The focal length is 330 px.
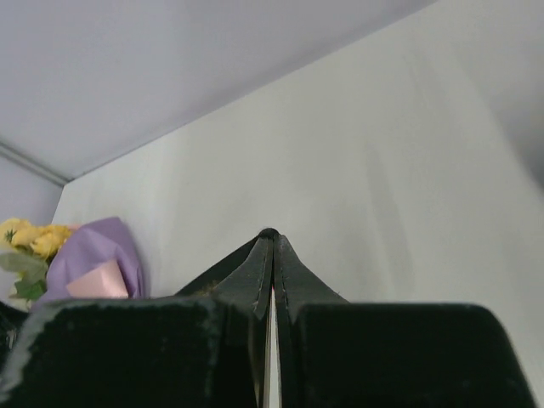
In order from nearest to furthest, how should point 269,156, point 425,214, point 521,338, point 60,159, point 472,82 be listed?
1. point 521,338
2. point 425,214
3. point 472,82
4. point 269,156
5. point 60,159

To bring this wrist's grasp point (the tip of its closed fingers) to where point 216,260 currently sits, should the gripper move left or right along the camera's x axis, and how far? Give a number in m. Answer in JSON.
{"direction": "left", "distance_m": 0.090}

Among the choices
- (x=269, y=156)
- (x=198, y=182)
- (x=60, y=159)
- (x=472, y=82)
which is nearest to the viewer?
(x=472, y=82)

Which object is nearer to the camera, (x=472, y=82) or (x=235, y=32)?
(x=472, y=82)

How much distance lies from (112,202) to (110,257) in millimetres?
254

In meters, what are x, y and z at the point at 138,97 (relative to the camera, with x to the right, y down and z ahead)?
(-0.279, -0.222, 0.669)

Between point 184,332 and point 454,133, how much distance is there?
0.46 metres

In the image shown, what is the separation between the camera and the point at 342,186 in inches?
18.07

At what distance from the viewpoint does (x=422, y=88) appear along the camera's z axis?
0.47m

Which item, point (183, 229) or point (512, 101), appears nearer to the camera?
point (512, 101)

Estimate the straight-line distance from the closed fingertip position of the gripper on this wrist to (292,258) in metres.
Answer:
0.04

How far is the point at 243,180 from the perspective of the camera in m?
0.56

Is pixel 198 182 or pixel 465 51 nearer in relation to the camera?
pixel 465 51

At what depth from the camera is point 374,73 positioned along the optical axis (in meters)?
0.53

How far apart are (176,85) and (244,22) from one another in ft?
0.61

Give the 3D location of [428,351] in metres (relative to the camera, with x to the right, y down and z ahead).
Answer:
(0.014, 0.014, 0.031)

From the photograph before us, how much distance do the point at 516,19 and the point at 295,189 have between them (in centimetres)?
37.9

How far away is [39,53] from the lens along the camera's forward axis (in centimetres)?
58.3

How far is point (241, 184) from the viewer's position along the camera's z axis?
55.8 cm

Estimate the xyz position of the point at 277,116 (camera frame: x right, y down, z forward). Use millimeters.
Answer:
(3, -160, 593)

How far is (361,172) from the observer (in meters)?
0.45

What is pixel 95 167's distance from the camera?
0.84m

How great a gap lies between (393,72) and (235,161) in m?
0.29

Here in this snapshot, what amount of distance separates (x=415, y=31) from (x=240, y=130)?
1.101ft

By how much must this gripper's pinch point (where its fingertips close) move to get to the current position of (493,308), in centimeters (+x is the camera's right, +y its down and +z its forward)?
(20.8, 8.1, 16.3)

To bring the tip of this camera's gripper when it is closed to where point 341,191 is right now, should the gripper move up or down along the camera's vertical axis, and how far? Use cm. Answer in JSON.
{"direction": "up", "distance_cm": 3.7}

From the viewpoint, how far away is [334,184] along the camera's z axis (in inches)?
18.42
